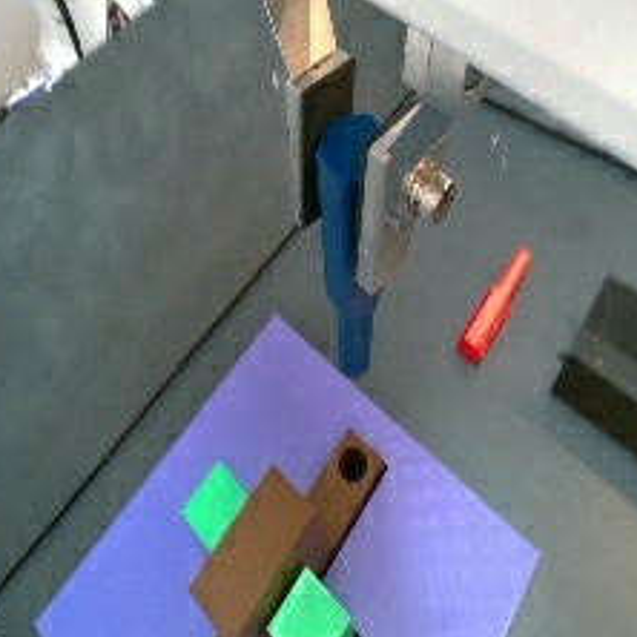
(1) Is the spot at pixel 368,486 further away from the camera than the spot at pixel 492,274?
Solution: Nope
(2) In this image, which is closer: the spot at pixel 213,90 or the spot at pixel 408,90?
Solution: The spot at pixel 213,90
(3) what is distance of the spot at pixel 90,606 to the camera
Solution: 11.4 in
